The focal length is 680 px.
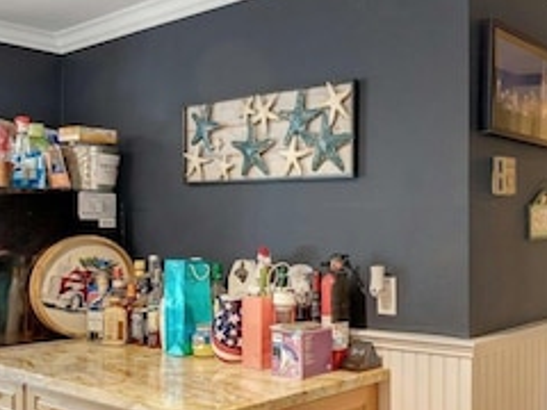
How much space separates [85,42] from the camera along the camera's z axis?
344 cm

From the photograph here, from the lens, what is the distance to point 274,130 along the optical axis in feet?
8.08

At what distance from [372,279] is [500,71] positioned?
74 cm

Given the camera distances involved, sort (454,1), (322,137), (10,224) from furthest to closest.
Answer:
(10,224), (322,137), (454,1)

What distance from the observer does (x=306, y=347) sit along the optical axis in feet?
6.40

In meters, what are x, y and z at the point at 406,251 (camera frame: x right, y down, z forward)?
(0.40, 0.14, 2.02)

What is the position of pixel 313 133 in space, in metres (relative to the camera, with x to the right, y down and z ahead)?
(0.14, -0.24, 2.32)

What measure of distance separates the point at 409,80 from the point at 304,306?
771mm

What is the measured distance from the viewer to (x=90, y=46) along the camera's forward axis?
3430 mm

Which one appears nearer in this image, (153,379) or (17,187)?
(153,379)

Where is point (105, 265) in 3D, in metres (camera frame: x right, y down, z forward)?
(-0.64, 0.25, 2.99)

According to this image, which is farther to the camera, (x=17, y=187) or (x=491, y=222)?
(x=17, y=187)

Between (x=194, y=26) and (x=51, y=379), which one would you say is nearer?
(x=51, y=379)

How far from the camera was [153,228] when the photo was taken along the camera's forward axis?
9.94 ft

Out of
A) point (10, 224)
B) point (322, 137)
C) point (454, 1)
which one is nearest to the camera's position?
point (454, 1)

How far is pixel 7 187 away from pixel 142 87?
2.18 feet

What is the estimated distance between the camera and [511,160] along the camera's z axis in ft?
6.71

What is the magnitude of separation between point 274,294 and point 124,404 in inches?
20.4

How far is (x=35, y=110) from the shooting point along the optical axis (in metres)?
3.55

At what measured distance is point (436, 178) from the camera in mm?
1958

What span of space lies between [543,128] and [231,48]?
120cm

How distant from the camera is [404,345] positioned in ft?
6.54

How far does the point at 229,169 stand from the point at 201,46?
1.72ft
